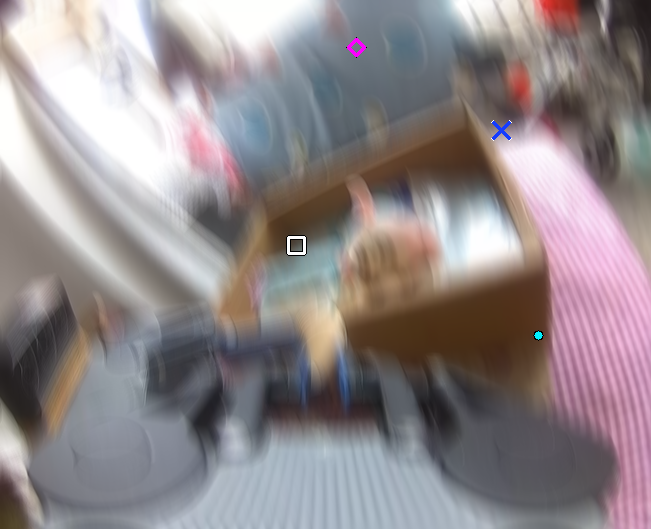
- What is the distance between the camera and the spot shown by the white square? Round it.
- 55 centimeters.
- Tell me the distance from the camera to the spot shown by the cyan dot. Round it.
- 20 centimeters.
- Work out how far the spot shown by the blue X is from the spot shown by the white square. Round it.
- 134 centimeters.
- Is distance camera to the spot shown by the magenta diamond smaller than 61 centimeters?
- No.
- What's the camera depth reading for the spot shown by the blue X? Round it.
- 121 centimeters.
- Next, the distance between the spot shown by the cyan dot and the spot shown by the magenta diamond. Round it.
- 161 centimeters.
